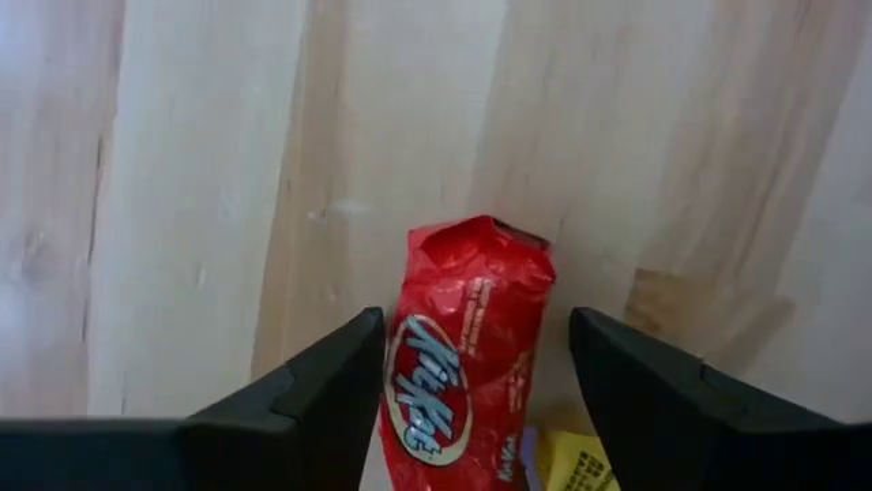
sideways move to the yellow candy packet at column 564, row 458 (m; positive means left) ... -0.021
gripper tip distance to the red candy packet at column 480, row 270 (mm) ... 23
